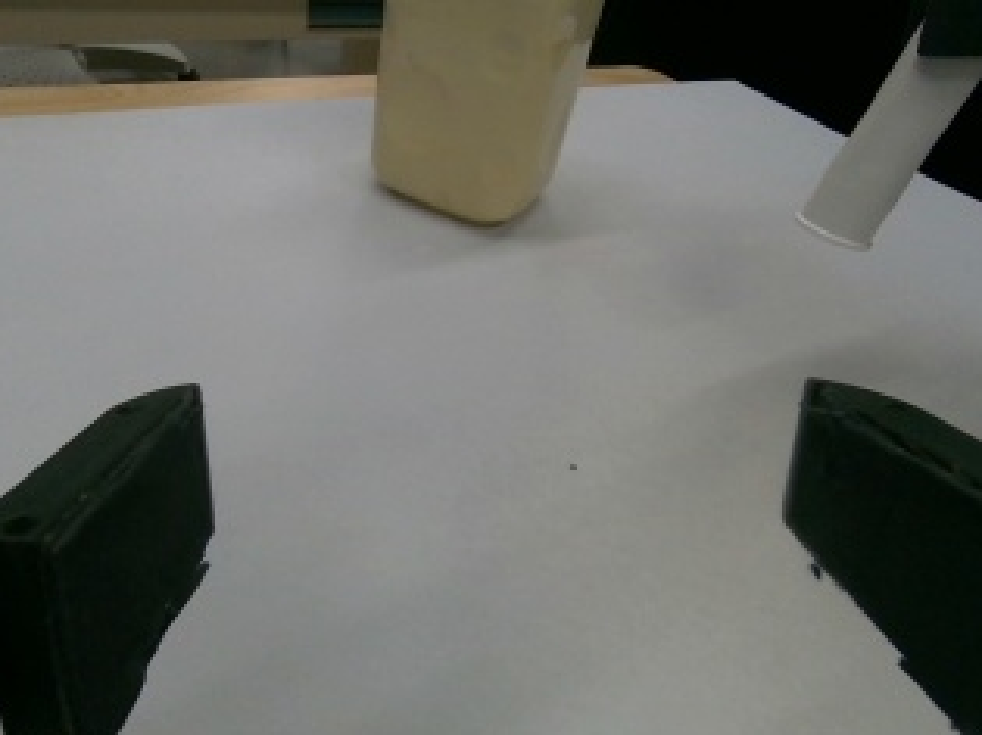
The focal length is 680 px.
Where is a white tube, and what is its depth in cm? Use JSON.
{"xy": [927, 88], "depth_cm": 19.8}
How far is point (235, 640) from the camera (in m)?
0.166
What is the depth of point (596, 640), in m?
0.179
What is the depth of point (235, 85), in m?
0.459
